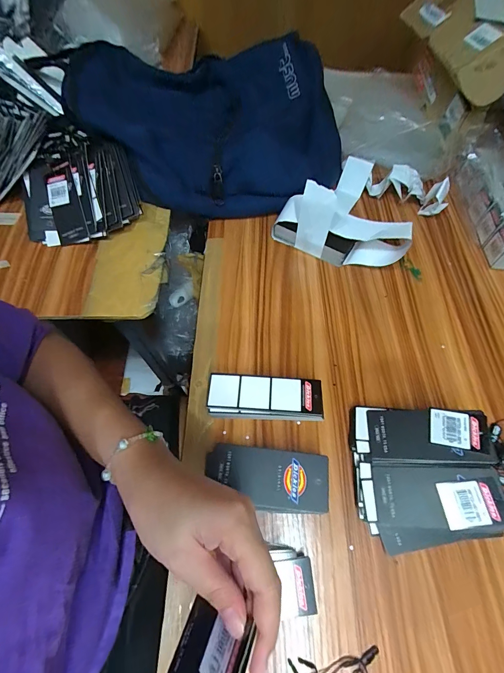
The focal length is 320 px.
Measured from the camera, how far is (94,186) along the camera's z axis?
1.515 feet

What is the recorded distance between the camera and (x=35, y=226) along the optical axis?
1.541 ft

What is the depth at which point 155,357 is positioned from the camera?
65.8 centimetres

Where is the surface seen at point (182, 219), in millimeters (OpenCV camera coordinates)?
(-119, -199, 546)

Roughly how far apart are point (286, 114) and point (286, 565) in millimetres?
578

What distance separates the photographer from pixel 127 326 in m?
0.560

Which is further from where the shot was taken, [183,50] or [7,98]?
[183,50]

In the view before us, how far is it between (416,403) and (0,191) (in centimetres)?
66.6

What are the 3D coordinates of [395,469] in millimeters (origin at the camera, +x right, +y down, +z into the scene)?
(138, 128, 306)

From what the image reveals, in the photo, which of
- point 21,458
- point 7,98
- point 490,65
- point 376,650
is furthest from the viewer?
point 7,98

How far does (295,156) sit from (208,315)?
11.36 inches

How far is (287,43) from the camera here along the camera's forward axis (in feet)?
1.664

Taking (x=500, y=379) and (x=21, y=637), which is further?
(x=500, y=379)

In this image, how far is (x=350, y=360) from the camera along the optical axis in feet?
1.257

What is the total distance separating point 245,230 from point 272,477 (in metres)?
0.349

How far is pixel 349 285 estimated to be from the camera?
0.440 m

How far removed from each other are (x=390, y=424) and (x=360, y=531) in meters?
0.105

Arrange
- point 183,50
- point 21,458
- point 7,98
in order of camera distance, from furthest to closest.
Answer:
point 183,50
point 7,98
point 21,458

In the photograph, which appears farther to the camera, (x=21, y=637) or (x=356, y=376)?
(x=356, y=376)

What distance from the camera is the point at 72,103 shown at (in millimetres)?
512

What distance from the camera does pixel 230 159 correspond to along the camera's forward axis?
44.2cm

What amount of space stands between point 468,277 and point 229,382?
372mm

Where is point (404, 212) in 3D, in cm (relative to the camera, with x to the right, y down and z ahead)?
(24.7, -20.0, 51.5)
